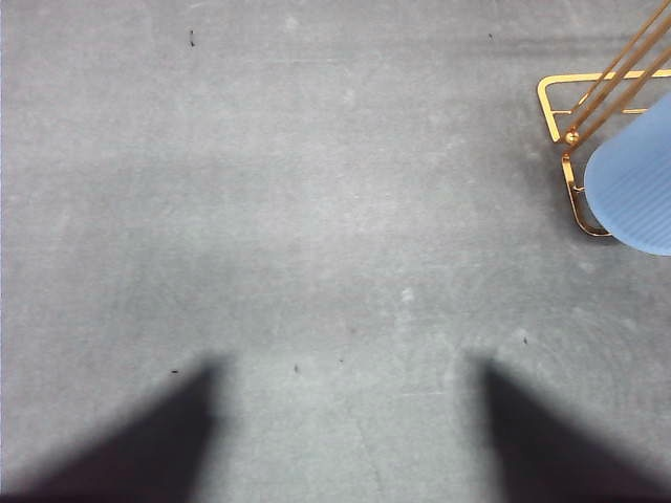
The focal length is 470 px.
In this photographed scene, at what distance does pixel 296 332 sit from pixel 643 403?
22.0 cm

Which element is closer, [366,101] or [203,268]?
[203,268]

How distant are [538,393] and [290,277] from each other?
172mm

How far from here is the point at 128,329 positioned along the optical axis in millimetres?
296

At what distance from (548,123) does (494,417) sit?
31.8 centimetres

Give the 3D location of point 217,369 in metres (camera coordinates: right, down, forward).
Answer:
(-0.080, 0.072, 0.291)

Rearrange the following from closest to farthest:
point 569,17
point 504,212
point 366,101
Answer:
point 504,212, point 366,101, point 569,17

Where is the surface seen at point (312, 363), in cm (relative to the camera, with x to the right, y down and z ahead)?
(-2.2, 7.0, 29.5)

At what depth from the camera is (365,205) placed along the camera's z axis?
333 mm

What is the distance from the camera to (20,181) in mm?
325

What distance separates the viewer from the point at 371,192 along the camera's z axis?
0.336 m

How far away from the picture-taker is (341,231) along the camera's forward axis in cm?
32.6

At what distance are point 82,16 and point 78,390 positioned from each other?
28.5 cm

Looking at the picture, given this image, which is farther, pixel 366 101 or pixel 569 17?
pixel 569 17

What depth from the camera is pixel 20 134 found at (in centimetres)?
33.6

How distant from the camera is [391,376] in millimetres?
295

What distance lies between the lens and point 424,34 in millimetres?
385

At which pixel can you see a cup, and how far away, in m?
(634, 189), 0.262 m
